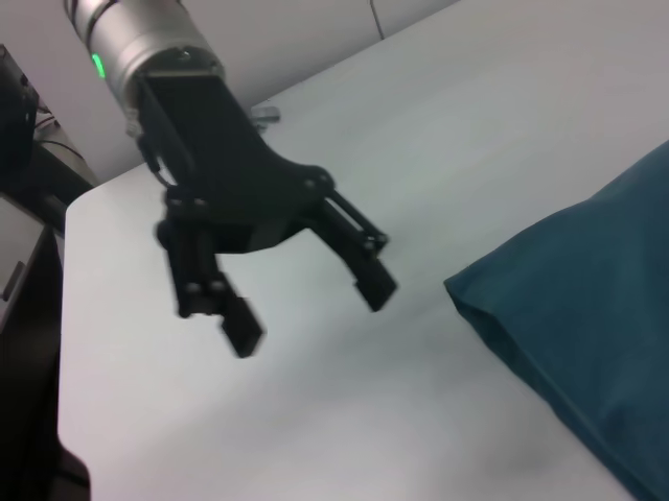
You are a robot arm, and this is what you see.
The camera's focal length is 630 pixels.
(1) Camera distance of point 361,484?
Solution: 329 mm
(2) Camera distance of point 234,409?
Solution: 405 mm
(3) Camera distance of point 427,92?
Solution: 639 mm
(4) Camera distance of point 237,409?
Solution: 403 mm
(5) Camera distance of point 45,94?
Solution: 701 mm
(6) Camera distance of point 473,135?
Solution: 545 mm
